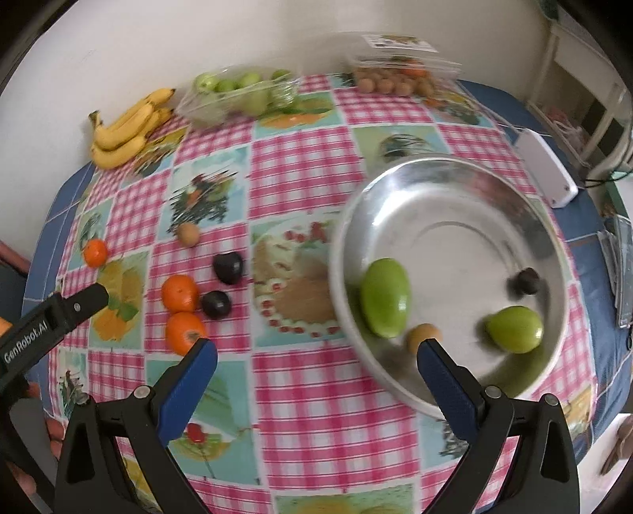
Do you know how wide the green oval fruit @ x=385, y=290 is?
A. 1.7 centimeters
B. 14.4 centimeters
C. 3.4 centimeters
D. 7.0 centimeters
C. 3.4 centimeters

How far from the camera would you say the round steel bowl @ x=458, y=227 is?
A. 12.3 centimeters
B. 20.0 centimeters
B. 20.0 centimeters

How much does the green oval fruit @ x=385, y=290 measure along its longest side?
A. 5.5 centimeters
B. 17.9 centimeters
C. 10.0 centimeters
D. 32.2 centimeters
A. 5.5 centimeters

